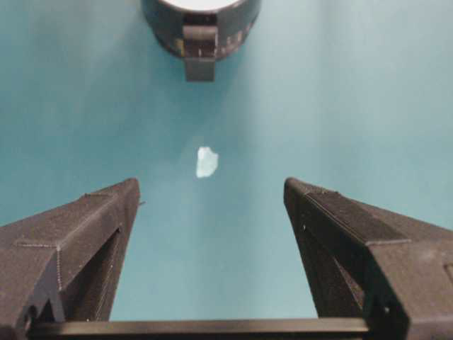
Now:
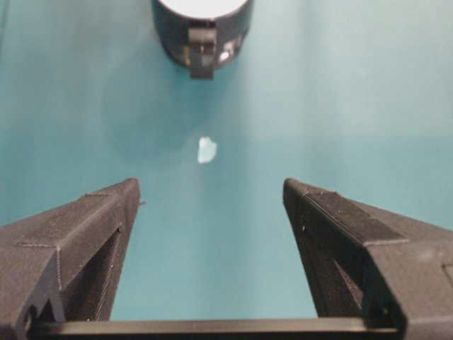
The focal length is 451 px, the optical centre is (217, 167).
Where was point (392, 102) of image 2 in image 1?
[424, 101]
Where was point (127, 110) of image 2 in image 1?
[114, 112]
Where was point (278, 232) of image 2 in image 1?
[288, 258]
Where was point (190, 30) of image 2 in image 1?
[185, 27]
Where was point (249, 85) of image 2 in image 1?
[257, 81]
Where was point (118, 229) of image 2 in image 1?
on the gripper
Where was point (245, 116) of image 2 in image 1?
[251, 119]
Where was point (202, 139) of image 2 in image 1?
[200, 149]
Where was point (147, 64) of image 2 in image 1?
[136, 55]
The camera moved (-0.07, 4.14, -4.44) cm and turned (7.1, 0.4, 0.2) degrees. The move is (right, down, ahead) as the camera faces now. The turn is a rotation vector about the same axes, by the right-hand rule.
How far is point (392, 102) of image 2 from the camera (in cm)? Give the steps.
Match in image 1: (424, 101)
Lens distortion: small
With the camera's turn undone = (424, 101) rotated by (-7.1, -0.4, -0.2) degrees = (418, 157)
Shift in y = 157 - 102 = 55 px
Pixels from centre = 157 - 167 = -10 px
Depth = (focal length × move down - pixels from centre × move ahead) / shift = (451 × 4.14 - (-10) × (-4.44)) / 55 = (1867.14 - 44.4) / 55 = 1822.74 / 55 = 33.1 cm
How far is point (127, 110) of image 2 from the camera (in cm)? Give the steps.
Match in image 1: (114, 112)
Lens distortion: small
With the camera's turn undone = (114, 112) rotated by (-7.1, -0.4, -0.2) degrees = (111, 168)
Shift in y = 168 - 110 = 58 px
Pixels from centre = 168 - 167 = 1 px
Depth = (focal length × move down - pixels from centre × move ahead) / shift = (451 × 4.14 - 1 × (-4.44)) / 58 = (1867.14 - (-4.44)) / 58 = 1871.58 / 58 = 32.3 cm
